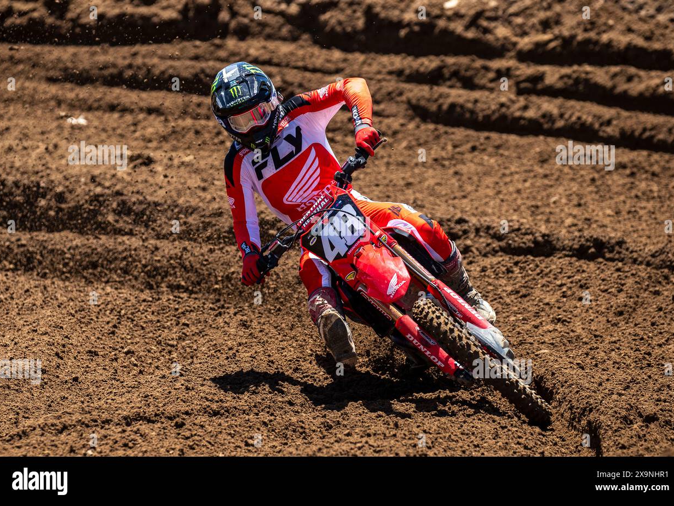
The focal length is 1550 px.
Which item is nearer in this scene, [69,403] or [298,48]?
[69,403]

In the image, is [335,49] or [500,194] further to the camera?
[335,49]

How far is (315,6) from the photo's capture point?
79.0ft

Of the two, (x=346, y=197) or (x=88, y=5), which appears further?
(x=88, y=5)

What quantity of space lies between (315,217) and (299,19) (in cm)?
1187

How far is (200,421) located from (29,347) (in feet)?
12.3

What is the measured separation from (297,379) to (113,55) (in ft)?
38.1

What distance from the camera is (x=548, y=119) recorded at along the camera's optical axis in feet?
70.1

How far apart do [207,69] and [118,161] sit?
10.3 ft

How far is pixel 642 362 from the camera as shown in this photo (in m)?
13.4

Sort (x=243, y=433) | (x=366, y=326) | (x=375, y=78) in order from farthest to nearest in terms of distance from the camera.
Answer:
1. (x=375, y=78)
2. (x=366, y=326)
3. (x=243, y=433)

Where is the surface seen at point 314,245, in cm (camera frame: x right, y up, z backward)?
(-19, 6, -1278)

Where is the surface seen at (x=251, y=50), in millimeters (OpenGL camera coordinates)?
(-1326, 3116, -23925)

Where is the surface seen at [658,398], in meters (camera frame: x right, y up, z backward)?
(2.48, -1.12, -11.95)

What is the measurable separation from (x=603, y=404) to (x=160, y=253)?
25.0 ft

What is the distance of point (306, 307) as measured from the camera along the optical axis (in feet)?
54.2

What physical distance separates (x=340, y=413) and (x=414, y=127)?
10568 millimetres

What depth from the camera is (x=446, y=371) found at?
11.8 meters

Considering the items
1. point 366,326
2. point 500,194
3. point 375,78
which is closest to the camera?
point 366,326

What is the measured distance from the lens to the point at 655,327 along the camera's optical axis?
1452 centimetres

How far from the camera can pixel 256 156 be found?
13627 millimetres

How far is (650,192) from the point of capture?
1916cm

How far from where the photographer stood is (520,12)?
22.7 meters
